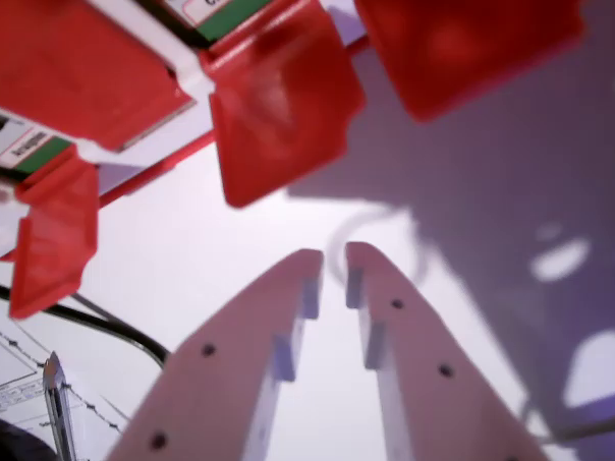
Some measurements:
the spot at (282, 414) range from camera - 16.5cm.
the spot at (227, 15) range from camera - 6.7cm.
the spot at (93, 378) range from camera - 16.5cm.
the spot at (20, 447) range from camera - 21.5cm.
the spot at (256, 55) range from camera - 6.6cm.
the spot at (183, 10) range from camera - 6.4cm.
